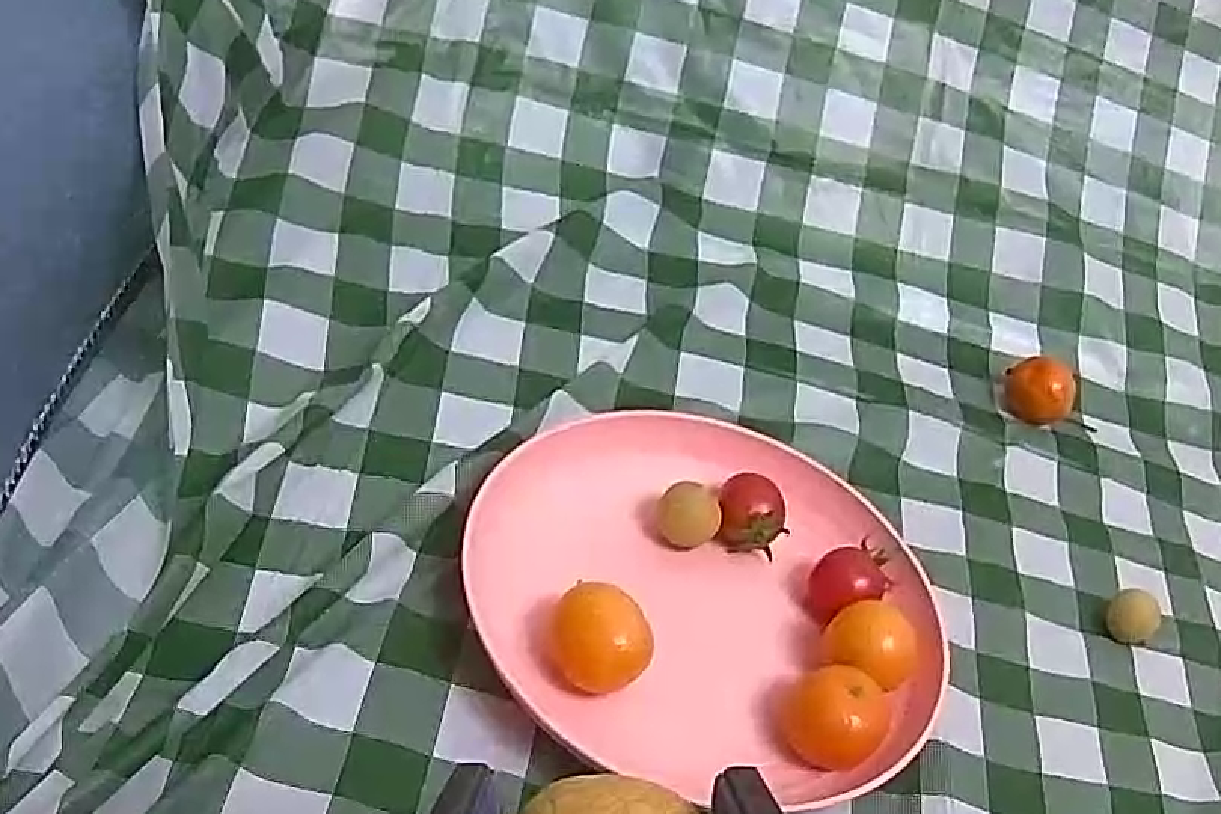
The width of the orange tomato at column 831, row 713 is 3.9 centimeters.
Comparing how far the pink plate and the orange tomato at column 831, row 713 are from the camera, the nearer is the orange tomato.
